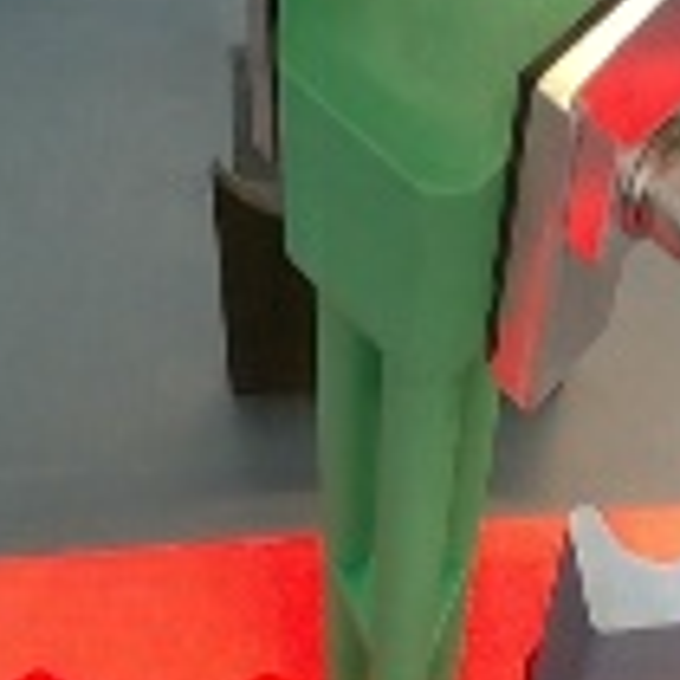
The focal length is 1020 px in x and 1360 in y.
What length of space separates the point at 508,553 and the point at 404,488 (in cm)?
11.4

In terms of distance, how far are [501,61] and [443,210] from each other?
0.76 inches

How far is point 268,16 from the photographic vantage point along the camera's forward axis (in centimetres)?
14.6

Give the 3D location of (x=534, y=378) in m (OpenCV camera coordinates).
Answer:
(0.027, 0.004, 0.140)

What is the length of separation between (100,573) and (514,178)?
6.71 inches

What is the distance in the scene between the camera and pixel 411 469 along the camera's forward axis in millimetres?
158

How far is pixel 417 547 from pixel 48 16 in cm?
36.7

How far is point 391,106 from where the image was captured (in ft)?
0.432

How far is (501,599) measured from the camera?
0.260m

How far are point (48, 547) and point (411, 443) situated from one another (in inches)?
8.05

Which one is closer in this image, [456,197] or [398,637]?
[456,197]

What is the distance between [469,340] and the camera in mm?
142

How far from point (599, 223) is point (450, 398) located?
1.37 inches

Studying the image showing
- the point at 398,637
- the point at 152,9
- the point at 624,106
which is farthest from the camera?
the point at 152,9

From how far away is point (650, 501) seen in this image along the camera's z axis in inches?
13.22

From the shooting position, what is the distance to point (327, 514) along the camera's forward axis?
0.642 feet

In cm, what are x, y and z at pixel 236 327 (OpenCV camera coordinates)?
(-3.4, -0.3, 33.9)

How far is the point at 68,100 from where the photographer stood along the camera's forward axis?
0.444 m

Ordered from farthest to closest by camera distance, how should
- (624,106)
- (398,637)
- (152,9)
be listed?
(152,9) → (398,637) → (624,106)

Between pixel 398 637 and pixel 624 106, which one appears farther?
pixel 398 637

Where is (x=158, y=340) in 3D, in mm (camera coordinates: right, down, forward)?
(-66, 0, 373)

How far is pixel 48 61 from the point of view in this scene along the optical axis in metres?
0.457
